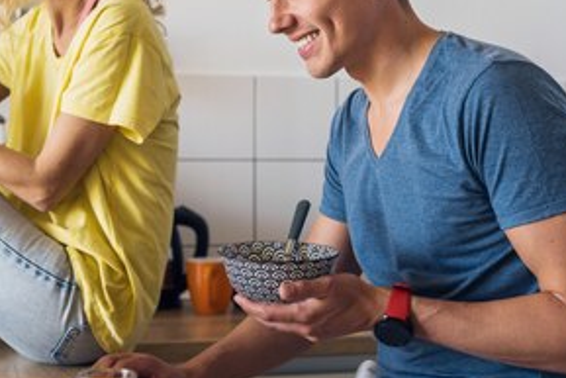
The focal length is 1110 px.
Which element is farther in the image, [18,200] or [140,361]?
[18,200]

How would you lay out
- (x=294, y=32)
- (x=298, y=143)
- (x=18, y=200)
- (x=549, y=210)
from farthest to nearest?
(x=298, y=143) > (x=18, y=200) > (x=294, y=32) > (x=549, y=210)

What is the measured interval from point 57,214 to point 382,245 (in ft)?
1.73

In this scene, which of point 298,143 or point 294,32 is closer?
point 294,32

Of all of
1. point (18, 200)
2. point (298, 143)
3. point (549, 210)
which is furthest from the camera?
point (298, 143)

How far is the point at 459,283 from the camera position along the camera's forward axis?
1376mm

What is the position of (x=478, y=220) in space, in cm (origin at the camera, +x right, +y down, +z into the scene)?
(23, 4, 134)

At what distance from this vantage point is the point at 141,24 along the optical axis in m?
1.68

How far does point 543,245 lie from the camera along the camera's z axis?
1230mm

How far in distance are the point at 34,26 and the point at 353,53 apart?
27.5 inches

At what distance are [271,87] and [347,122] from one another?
93 centimetres

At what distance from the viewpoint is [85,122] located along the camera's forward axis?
162 centimetres

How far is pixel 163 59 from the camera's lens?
1702 mm

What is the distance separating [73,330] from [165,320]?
1.79 ft

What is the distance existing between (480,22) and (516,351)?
4.88 ft

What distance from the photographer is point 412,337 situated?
126cm

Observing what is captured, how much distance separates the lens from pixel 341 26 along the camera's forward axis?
4.67 feet

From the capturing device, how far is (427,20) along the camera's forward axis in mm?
2575

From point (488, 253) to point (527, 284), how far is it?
58mm

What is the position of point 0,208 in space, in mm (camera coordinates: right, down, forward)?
(-413, 29, 1596)

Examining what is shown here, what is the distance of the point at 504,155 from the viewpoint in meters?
1.26

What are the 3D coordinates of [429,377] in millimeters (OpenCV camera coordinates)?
(183, 235, 1401)

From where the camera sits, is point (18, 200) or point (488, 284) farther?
point (18, 200)
